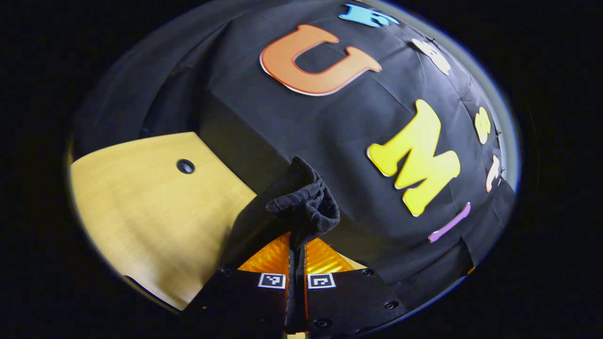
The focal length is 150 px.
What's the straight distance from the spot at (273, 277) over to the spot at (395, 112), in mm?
498 mm
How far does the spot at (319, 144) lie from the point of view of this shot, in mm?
410 mm
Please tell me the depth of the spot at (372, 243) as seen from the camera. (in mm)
509 mm
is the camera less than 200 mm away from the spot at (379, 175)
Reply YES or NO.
NO
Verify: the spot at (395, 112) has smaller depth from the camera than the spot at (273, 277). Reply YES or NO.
NO
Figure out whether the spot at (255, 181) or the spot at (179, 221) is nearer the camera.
The spot at (179, 221)
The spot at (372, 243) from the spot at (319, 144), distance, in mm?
501 mm
